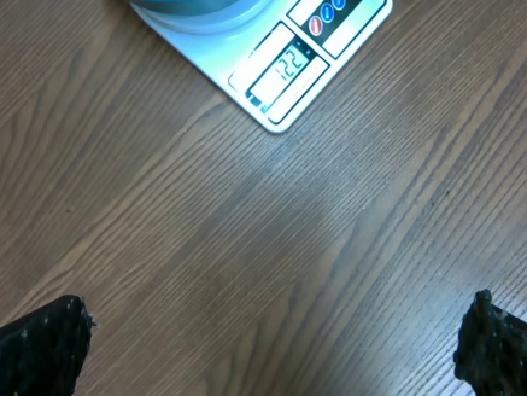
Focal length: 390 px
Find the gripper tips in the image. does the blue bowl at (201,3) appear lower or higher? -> Higher.
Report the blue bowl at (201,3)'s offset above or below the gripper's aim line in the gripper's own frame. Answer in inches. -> Up: 2.5 inches.
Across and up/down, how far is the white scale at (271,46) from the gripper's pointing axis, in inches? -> Left: 0.3 inches; up: 1.2 inches.
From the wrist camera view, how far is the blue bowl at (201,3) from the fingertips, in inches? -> Approximately 9.1 inches.
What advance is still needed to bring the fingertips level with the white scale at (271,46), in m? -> Approximately 0.264 metres.
